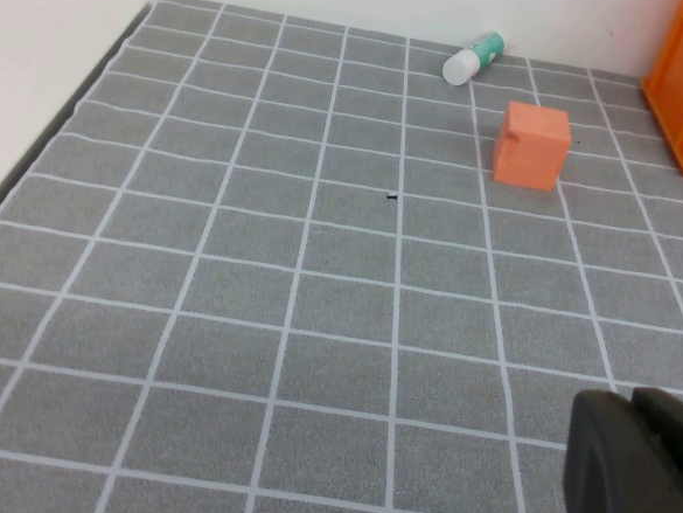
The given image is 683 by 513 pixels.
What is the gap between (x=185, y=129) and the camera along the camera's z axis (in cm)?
41.9

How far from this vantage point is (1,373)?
0.274m

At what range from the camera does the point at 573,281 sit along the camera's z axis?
0.360 metres

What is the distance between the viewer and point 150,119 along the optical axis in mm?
422

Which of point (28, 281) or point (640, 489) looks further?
point (28, 281)

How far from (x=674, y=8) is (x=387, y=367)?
1.240ft

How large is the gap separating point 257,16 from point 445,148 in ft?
0.666

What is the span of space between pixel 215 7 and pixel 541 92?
0.835 ft

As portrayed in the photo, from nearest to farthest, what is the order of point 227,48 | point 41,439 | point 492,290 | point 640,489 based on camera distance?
point 640,489, point 41,439, point 492,290, point 227,48

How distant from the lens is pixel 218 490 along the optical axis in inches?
9.81

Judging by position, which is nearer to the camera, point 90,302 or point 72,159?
point 90,302

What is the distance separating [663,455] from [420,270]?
0.868 feet

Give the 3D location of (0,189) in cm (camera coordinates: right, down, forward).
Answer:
(-17.1, -3.3, 35.9)

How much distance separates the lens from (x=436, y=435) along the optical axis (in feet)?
0.915

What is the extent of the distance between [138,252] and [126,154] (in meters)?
0.083

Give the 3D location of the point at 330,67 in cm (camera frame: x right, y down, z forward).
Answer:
(-0.7, -13.4, 50.0)

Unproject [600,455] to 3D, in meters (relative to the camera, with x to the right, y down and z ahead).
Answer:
(0.034, 0.026, 0.091)

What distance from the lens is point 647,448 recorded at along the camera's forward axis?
89 mm

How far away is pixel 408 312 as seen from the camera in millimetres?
328

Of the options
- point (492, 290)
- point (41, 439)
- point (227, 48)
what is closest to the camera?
point (41, 439)

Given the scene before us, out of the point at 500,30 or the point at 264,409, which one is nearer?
the point at 264,409

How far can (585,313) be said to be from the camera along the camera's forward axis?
1.124 feet

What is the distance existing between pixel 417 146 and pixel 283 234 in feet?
0.406
